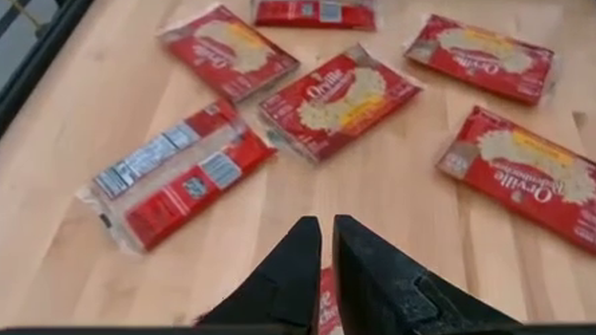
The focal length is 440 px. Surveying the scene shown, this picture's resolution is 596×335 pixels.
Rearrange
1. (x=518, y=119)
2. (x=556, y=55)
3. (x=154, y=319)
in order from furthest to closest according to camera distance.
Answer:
1. (x=556, y=55)
2. (x=518, y=119)
3. (x=154, y=319)

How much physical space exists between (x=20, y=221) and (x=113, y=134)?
12.4 cm

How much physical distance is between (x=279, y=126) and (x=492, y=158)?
8.60 inches

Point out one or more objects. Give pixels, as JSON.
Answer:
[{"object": "bag", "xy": [326, 314]}]

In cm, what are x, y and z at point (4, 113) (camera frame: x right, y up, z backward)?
(-32.5, 6.0, -47.1)

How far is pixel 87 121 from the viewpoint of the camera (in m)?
0.481

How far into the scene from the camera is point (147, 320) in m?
0.358

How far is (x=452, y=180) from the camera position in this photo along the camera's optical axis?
43.7 centimetres

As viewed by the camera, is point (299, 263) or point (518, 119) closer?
point (299, 263)

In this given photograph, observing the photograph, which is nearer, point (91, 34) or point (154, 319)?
point (154, 319)

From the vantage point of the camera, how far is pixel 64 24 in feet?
1.833

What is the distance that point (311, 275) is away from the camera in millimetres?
71

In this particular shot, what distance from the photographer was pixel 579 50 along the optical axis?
21.74 inches

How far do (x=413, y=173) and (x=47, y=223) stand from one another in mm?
360

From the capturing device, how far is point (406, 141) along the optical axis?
465 millimetres

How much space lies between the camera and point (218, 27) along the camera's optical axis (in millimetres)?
556

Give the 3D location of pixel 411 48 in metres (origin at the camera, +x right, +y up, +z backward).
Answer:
(0.140, 0.146, -0.534)

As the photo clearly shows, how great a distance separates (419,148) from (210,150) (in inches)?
8.58
